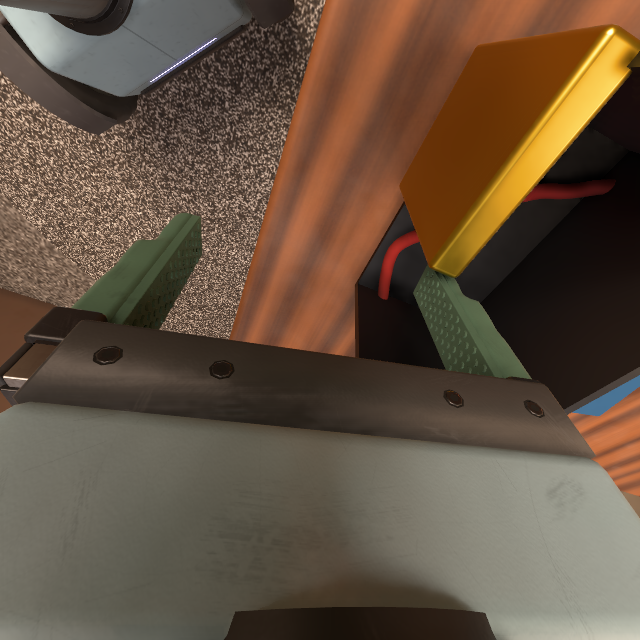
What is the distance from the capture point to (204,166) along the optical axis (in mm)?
970

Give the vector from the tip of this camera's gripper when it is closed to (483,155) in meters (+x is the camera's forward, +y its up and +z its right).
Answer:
(-0.029, 0.035, 0.067)

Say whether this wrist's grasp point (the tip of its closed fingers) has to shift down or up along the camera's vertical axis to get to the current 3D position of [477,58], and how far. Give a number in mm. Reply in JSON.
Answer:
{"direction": "up", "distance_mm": 110}

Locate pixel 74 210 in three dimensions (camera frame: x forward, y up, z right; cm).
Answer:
(110.8, 40.3, -90.4)

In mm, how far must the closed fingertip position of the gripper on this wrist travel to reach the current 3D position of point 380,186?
118

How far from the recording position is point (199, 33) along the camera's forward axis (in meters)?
0.587

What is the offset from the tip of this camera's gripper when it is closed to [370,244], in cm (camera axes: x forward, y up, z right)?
(11.2, 3.5, 4.5)

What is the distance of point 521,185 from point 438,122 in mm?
106

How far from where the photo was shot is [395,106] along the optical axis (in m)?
0.197

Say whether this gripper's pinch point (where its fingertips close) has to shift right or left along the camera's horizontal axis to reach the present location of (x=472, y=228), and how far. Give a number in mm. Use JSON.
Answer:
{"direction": "right", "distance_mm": 62}

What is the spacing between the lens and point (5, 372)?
0.061 meters

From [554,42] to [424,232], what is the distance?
0.075m

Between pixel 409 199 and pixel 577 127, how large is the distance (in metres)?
0.096

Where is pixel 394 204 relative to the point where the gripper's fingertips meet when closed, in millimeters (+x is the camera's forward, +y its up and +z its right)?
(88, 61, 60)

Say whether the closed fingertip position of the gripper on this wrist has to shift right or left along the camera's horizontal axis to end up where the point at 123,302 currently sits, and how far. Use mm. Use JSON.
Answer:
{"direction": "left", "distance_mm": 54}

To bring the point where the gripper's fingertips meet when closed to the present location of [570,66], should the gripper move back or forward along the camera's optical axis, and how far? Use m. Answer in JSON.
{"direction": "back", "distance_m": 0.059}

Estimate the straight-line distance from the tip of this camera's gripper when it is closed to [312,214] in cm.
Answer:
11.4

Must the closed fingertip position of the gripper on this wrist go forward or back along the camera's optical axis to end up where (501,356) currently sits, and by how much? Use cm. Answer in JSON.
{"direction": "back", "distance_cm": 4.6}

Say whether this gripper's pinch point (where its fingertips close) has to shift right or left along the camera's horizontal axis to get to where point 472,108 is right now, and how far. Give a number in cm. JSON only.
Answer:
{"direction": "right", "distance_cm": 7.5}

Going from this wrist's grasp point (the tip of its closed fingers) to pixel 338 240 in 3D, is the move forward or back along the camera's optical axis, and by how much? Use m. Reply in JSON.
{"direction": "forward", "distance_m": 0.112}
